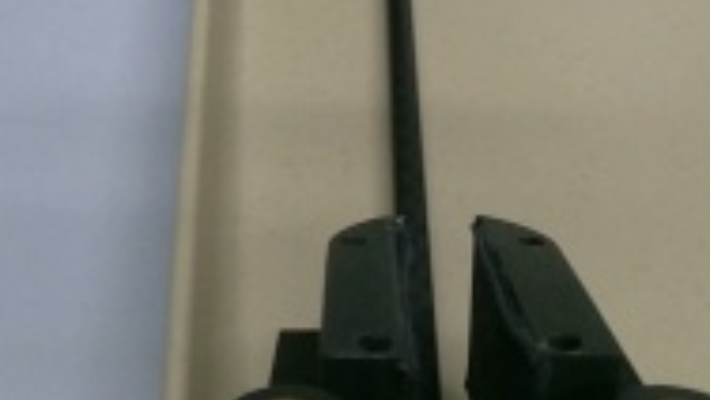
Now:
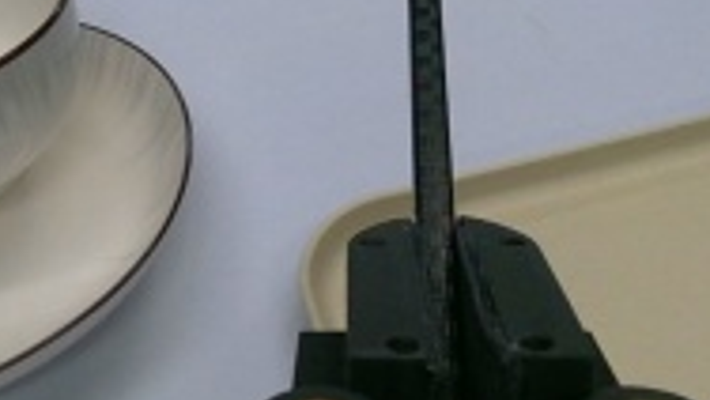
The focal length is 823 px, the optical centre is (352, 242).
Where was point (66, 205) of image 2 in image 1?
out of view
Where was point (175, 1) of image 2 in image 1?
out of view
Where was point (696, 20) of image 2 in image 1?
out of view
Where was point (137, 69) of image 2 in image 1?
out of view
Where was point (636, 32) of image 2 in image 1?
out of view
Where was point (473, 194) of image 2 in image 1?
out of view
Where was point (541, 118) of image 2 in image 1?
out of view
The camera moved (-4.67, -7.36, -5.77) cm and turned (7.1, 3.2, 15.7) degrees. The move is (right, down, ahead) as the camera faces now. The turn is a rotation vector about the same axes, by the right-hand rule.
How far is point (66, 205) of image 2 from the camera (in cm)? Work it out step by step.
In image 1: out of view, so can't triangulate
Estimated depth ≈ 27.7 cm
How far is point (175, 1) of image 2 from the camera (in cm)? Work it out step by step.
In image 1: out of view, so can't triangulate
Estimated depth ≈ 37.4 cm
